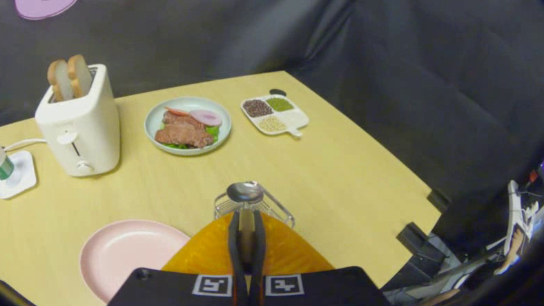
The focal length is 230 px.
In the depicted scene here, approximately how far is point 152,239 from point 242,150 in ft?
0.92

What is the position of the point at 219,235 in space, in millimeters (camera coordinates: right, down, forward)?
(-27, 52, 113)

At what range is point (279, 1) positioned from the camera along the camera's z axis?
2.045ft

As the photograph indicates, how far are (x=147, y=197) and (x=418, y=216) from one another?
0.56 metres

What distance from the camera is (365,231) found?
387 mm

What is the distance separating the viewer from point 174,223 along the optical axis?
332 millimetres

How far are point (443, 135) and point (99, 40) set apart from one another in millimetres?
1333

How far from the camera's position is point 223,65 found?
0.72m

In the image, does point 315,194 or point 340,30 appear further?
point 340,30

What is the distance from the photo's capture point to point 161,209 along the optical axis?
1.124 feet

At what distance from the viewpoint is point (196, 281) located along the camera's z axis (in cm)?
6.6

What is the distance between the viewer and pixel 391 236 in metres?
0.38

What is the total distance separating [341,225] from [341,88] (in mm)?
872

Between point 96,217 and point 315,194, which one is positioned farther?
point 315,194

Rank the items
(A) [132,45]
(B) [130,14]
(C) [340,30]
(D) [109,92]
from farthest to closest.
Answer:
(C) [340,30] > (A) [132,45] > (B) [130,14] > (D) [109,92]

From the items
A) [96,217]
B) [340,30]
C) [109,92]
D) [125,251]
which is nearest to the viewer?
[125,251]

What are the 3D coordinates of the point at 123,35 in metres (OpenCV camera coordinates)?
(-0.434, -0.384, 0.468)

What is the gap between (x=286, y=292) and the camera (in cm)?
6.4

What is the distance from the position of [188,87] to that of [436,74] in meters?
0.95

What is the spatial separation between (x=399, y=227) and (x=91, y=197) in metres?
0.60

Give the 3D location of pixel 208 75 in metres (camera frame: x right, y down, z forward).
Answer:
(-0.220, -0.309, 0.726)

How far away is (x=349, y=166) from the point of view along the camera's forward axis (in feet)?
1.70

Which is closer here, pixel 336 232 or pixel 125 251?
pixel 125 251
